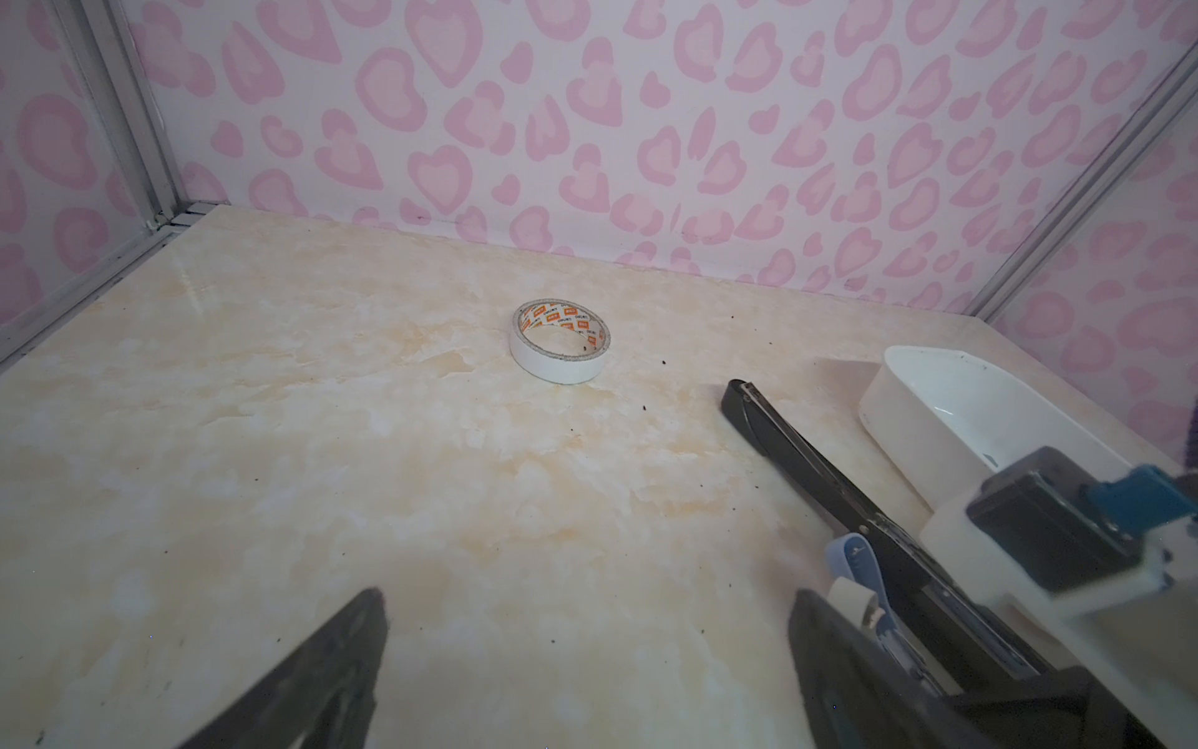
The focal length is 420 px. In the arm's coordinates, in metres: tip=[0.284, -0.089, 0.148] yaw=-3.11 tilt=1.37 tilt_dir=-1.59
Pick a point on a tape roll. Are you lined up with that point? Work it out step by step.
Tape roll: at (559, 367)
Spot straight below the gripper: below the picture
Error right in the picture ≈ 0.011 m
Error up in the picture ≈ 0.240 m
Picture right, in the arm's axes = (cos(yaw), sin(yaw)) = (cos(-3.11), sin(-3.11)) = (-1.000, -0.032)
Picture up, in the arm's axes = (-sin(yaw), cos(yaw)) = (0.032, -1.000)
Move = error right × picture right + error up × picture up = 0.011 × (-1.000, -0.032) + 0.240 × (0.032, -1.000) = (-0.003, -0.240) m
New position = tip + move = (0.284, -0.089) + (-0.003, -0.240) = (0.281, -0.329) m
Distance to move = √((-0.003)² + (-0.240)²) = 0.240 m
Lined up (within 0.02 m)? 0.240 ≥ 0.02, so no
